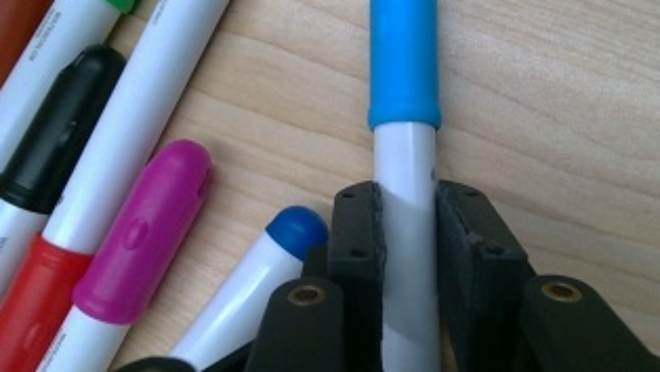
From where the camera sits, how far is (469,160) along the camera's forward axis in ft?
0.363

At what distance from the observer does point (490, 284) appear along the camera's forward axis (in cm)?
6.7

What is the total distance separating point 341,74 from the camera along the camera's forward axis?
122 millimetres

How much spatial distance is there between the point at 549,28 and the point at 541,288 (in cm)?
7.5

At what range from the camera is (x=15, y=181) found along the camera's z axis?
0.123m

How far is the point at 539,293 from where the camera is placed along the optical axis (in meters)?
0.065

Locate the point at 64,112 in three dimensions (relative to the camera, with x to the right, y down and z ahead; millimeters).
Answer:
(-68, -19, 123)

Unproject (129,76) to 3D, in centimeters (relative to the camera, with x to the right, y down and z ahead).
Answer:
(-5.1, -2.8, 12.1)

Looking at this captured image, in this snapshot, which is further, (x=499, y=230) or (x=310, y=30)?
(x=310, y=30)

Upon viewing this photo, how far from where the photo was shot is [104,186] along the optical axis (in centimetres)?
12.0

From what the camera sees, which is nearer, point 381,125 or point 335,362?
point 335,362

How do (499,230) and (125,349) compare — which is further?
(125,349)

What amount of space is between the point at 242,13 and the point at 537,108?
8.4 cm

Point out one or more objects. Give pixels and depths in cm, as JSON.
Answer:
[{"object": "dark-blue marker", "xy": [270, 259], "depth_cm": 10.6}, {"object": "black marker", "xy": [53, 152], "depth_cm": 12.3}, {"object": "blue marker", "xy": [402, 146], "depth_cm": 8.7}]

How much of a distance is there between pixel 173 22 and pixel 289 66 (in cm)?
3.1

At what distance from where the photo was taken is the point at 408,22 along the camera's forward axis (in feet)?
0.290

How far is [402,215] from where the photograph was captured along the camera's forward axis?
0.086m

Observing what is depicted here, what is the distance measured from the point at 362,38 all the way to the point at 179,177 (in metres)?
0.059
